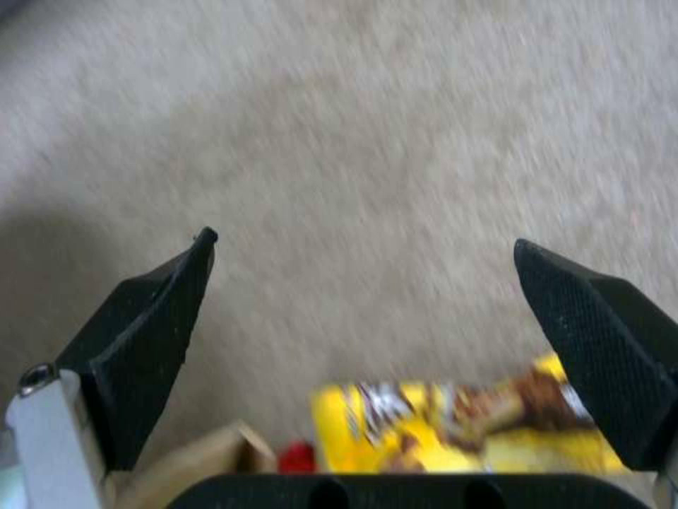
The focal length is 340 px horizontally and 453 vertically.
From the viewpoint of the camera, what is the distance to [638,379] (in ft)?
0.235

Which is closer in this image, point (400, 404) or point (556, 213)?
point (400, 404)

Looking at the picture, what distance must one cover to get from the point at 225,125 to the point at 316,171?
9.9cm

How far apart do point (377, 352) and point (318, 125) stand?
0.535 feet

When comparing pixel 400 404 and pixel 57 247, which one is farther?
pixel 57 247

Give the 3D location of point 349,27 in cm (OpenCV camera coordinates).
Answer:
(1.1, -17.6, 35.1)

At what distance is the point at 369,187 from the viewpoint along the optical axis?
0.285m

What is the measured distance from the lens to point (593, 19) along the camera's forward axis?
0.328 metres

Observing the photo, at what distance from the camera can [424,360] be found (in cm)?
23.5

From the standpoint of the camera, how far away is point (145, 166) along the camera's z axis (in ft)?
1.040

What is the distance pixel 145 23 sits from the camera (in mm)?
378

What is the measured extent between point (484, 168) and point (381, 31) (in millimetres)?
152

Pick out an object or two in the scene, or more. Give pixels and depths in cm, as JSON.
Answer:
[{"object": "yellow wrapper", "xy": [452, 428], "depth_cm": 16.0}]

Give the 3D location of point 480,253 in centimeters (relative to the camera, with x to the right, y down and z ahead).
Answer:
(10.6, -0.2, 25.6)

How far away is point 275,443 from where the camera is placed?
0.745 ft

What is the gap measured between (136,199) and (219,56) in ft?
0.453

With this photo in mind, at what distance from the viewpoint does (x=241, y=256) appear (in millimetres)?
276
